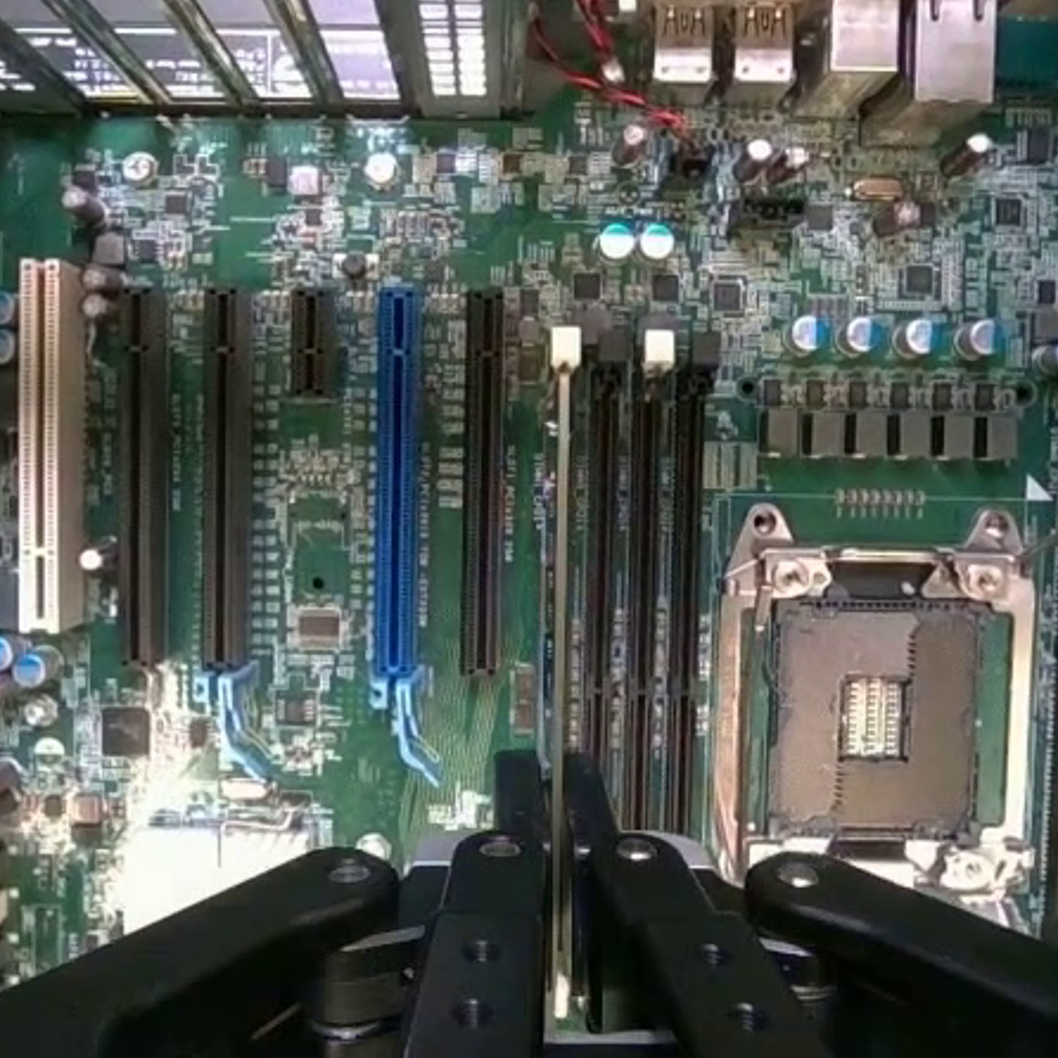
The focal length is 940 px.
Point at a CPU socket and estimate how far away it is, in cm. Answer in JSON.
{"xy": [874, 691], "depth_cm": 22.4}
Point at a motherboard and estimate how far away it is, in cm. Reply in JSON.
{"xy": [333, 537], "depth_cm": 22.7}
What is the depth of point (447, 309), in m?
0.224
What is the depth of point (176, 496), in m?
0.226
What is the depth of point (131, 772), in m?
0.229
